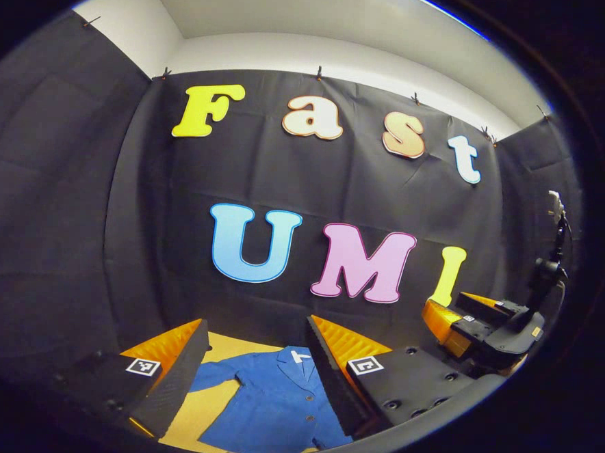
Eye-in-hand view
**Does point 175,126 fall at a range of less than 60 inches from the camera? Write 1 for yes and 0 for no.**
1

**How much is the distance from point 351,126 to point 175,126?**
29 inches

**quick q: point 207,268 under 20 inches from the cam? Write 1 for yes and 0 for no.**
0

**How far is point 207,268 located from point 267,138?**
25 inches

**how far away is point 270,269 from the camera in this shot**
30 inches

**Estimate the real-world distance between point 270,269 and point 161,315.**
23 inches

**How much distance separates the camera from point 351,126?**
31 inches

